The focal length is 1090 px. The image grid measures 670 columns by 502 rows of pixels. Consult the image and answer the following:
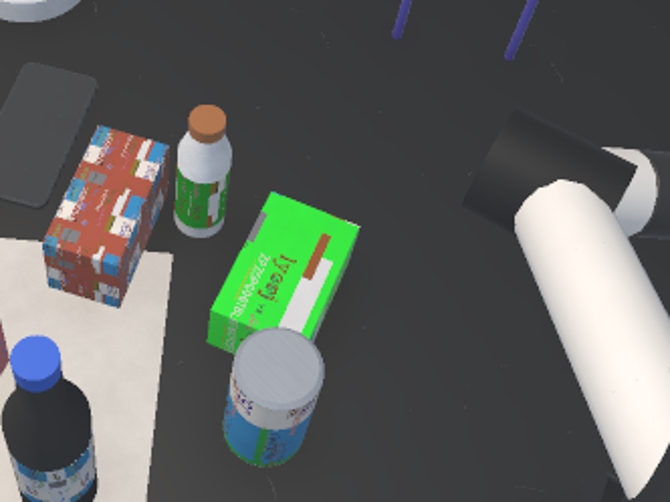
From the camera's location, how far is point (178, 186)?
925 mm

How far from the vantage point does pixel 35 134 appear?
99.6 centimetres

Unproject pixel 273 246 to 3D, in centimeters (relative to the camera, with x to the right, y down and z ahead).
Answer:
(-5.2, -0.3, 91.0)

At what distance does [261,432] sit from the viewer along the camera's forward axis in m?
0.811

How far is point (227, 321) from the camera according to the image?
877 millimetres

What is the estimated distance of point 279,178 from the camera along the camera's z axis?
3.350 feet

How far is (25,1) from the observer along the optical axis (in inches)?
41.17

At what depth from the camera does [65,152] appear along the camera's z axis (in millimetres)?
990

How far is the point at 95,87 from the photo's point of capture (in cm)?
103.5

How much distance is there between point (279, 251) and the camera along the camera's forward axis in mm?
909
